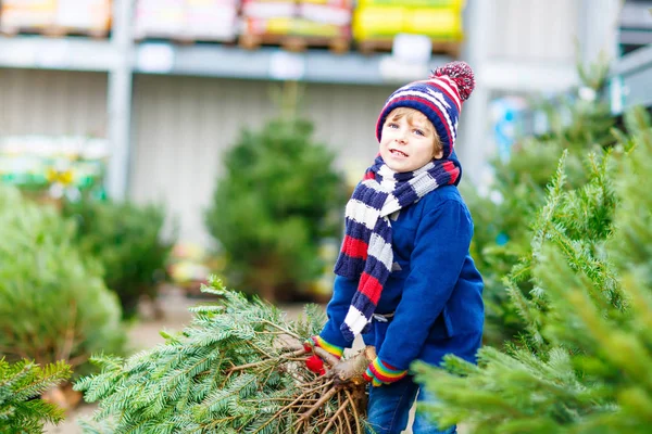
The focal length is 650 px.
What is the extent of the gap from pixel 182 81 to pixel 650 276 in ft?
24.6

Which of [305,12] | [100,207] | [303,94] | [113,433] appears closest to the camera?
[113,433]

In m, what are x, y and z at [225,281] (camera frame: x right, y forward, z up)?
(-0.95, 6.14, -0.61)

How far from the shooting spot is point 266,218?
600cm

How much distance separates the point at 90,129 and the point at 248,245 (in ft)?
9.47

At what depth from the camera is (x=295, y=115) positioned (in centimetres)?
666

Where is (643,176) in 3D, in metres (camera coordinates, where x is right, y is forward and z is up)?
(0.53, 1.09, 0.07)

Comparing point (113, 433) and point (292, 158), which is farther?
point (292, 158)

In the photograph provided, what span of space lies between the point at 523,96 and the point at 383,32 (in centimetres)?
187

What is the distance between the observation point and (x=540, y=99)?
4.21 m

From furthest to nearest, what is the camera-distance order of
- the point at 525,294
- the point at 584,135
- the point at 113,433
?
the point at 584,135 > the point at 525,294 > the point at 113,433

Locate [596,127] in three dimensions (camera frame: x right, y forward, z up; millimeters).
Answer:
(1482, 3578, 492)

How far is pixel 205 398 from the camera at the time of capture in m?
1.72

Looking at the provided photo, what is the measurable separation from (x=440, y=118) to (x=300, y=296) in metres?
4.95

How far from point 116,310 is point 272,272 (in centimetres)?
279

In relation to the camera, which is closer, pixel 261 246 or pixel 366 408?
pixel 366 408

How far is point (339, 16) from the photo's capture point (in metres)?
6.68

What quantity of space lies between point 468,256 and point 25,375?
1224 millimetres

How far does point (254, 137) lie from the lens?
20.8ft

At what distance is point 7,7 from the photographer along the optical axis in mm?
6680

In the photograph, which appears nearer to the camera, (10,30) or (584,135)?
(584,135)

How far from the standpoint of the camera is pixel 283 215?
6.18 meters

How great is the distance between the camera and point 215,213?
6.16 m
